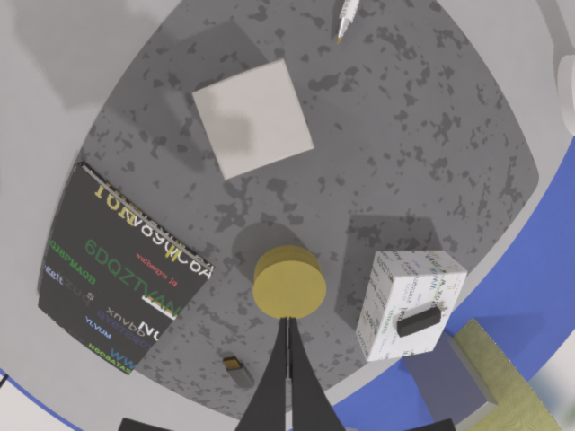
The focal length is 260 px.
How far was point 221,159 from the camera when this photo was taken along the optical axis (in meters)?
0.110

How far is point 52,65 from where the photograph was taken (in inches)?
4.61

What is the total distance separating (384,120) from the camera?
148 mm

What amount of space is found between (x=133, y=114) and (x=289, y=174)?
106 millimetres

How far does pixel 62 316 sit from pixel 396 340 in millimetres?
296

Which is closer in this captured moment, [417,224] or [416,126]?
[416,126]

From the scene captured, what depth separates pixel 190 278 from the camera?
0.167 meters

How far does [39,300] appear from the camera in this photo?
170 millimetres

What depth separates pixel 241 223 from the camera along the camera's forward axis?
16.5 centimetres

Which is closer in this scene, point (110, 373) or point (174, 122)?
point (174, 122)

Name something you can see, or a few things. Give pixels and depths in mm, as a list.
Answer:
- block (253, 118): 105 mm
- USB stick (238, 373): 203 mm
- cylinder (288, 282): 157 mm
- book (115, 272): 162 mm
- box (405, 297): 151 mm
- plug (420, 321): 150 mm

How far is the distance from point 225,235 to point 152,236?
0.049m

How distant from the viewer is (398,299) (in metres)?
0.151

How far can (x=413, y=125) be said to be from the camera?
150mm

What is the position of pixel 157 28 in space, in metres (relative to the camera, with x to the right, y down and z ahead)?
(-0.080, -0.116, 0.121)

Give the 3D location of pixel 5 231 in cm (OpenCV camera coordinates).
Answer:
(-28.1, 1.6, 15.5)

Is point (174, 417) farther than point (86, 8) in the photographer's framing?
Yes

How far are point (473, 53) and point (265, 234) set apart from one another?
0.200 metres
